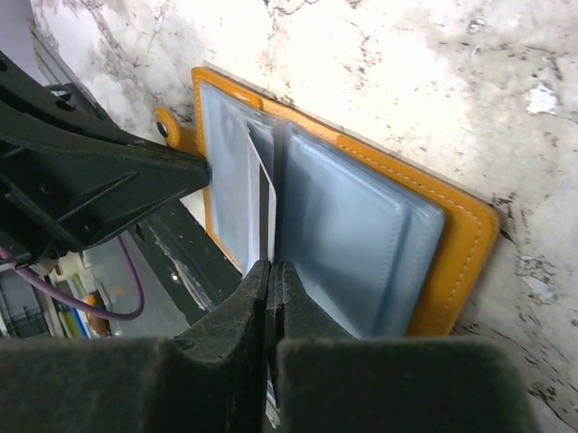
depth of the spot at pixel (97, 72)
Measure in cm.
35.8 cm

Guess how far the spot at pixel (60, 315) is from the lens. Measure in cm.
227.3 cm

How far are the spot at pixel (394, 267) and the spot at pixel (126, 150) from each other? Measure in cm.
14.5 cm

